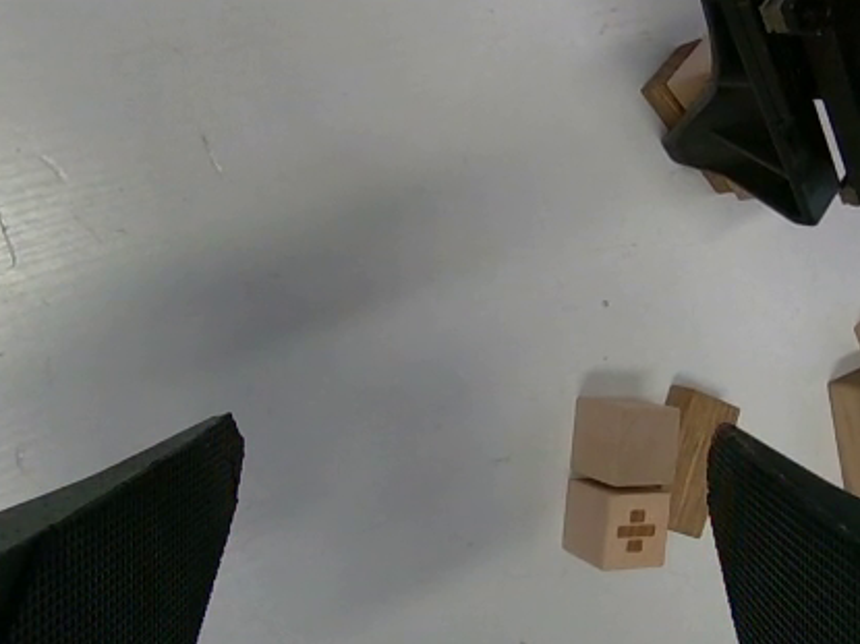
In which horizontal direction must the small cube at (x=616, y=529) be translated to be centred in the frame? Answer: left
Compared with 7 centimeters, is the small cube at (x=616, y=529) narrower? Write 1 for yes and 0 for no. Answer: 1
